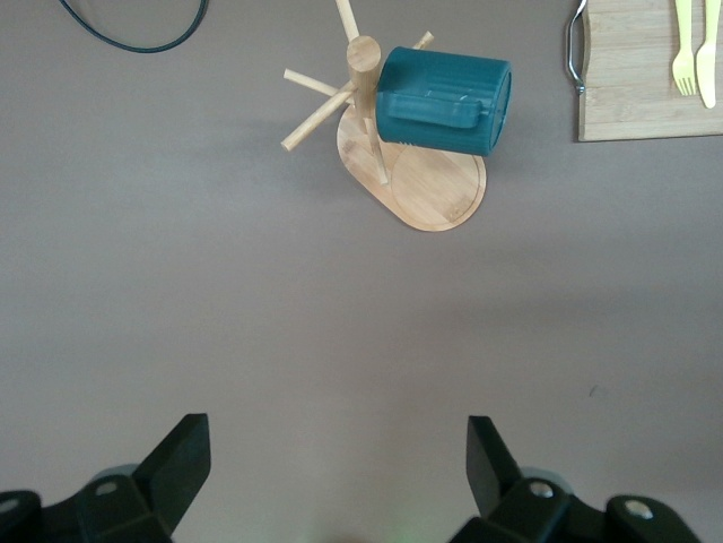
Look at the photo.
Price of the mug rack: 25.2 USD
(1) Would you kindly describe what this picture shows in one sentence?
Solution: A teal mug hangs on a wooden mug rack on a grey surface, with a wooden board holding a yellow fork and knife at the upper right, part of a dark cable at the upper left, and two black gripper fingers at the bottom.
(2) Depth check: which is nearer the camera, the surface at <479, 473> or the surface at <303, 309>?
Solution: The surface at <479, 473>.
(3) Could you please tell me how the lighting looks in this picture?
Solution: Soft and fairly dim
(4) how far away is the surface at <292, 108> from the camera in this shot
Give it in cm. Round it.
Solution: Approx. 59 cm.
(5) What's the z-distance of the tree located at <435, 196> from the camera, in cm? Round it.
Solution: Approx. 59 cm.
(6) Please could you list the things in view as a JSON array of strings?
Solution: ["teal mug", "wooden mug rack", "wooden board with metal handle", "yellow fork", "yellow knife", "dark cable", "black gripper fingers", "grey surface"]
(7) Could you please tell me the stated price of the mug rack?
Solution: 25.2 USD
